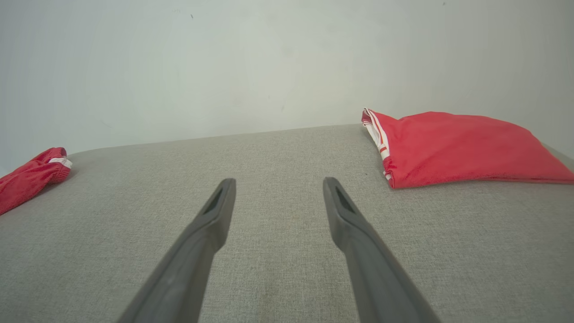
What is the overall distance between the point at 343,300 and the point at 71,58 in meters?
0.85

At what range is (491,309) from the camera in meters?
0.14

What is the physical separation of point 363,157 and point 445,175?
100mm

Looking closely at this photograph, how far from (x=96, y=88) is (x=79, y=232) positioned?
1.804 ft

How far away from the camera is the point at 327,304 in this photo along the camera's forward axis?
0.524 feet

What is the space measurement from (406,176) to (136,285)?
28.5 centimetres

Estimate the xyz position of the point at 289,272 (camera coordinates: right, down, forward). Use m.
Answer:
(0.003, 0.094, 0.182)

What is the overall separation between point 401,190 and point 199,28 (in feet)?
1.81

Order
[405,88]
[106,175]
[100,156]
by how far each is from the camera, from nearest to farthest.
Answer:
1. [106,175]
2. [100,156]
3. [405,88]

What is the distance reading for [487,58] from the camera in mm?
483

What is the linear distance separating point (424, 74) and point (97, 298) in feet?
2.23

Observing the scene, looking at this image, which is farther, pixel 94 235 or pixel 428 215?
pixel 94 235

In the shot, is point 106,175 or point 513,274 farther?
point 106,175

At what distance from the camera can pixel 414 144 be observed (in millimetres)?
283

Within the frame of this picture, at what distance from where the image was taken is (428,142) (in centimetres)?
28.1

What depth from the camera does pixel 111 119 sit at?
0.65m

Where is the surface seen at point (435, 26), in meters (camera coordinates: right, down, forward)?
(0.326, -0.291, 0.465)

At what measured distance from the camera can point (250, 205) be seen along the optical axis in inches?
9.91

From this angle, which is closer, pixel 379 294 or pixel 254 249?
pixel 379 294

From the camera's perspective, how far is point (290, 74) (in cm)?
54.8

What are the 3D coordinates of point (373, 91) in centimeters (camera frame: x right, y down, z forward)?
(21.9, -17.0, 54.9)

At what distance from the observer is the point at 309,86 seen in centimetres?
55.7

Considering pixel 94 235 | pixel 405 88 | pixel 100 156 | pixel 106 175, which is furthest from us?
pixel 405 88
